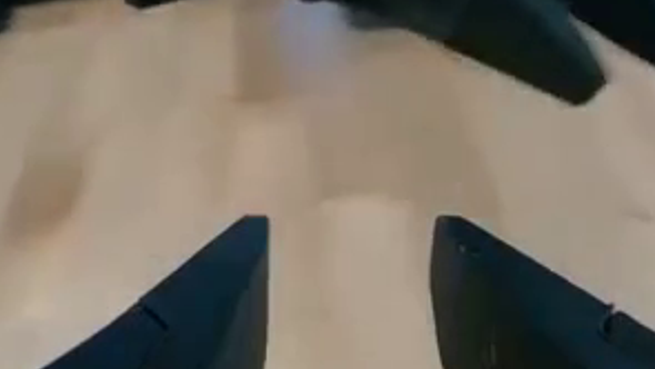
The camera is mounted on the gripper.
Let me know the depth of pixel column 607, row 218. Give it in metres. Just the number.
0.373

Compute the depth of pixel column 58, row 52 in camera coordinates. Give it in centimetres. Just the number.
56.1

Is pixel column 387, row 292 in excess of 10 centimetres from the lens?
Yes.

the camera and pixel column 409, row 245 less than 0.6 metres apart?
Yes.

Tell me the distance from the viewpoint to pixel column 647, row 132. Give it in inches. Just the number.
16.4

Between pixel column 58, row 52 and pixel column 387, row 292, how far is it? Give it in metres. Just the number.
0.357

